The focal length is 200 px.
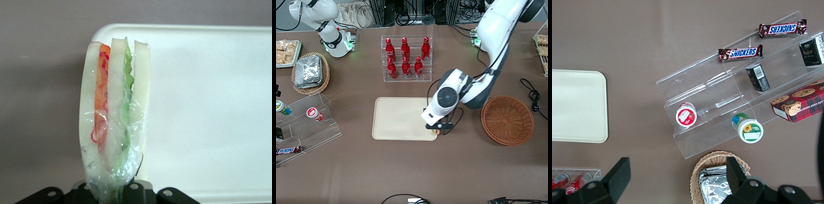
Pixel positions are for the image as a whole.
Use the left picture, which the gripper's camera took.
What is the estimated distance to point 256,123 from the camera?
29.7cm

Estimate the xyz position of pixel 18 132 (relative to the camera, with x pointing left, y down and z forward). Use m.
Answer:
(0.168, 0.043, 0.279)

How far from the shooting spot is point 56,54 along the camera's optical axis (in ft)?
0.829

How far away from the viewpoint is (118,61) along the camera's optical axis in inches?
5.11

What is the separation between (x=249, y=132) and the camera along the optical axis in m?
0.301

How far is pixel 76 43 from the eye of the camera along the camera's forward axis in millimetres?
250

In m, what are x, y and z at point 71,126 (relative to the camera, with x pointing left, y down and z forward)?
(0.091, 0.035, 0.282)

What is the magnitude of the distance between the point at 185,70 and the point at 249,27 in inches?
3.70

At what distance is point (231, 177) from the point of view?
1.054 ft

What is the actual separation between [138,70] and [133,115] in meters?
0.031

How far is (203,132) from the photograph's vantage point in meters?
0.296

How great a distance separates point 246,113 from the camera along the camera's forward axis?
29.1cm

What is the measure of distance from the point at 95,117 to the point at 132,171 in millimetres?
37

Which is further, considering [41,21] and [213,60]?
[213,60]

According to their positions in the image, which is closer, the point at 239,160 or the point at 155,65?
the point at 155,65

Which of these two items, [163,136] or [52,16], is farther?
[163,136]

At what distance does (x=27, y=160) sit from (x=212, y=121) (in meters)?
0.277
